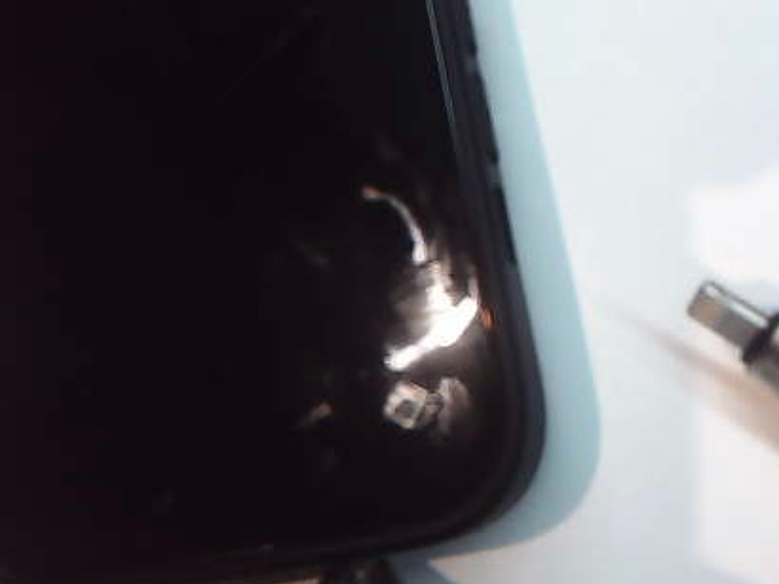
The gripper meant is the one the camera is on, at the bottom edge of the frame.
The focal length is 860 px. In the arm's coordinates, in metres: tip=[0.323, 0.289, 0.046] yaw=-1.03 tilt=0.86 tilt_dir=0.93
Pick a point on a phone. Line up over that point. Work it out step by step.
Phone: at (246, 358)
Where the gripper would land: (393, 567)
Offset right in the image ~ -0.012 m
Offset up in the image ~ 0.023 m
Image right, in the arm's axes = (cos(yaw), sin(yaw)) = (cos(-1.03), sin(-1.03)) = (0.515, -0.857)
Image up, in the arm's axes = (-sin(yaw), cos(yaw)) = (0.857, 0.515)
Move = offset right * image right + offset up * image up = -0.012 * (0.515, -0.857) + 0.023 * (0.857, 0.515) = (0.014, 0.022) m
Goal = tip + move = (0.323, 0.289) + (0.014, 0.022) = (0.337, 0.311) m
Length of the move = sqrt(0.014**2 + 0.022**2) = 0.026 m
Lined up already (within 0.02 m)? 0.026 >= 0.02, so no
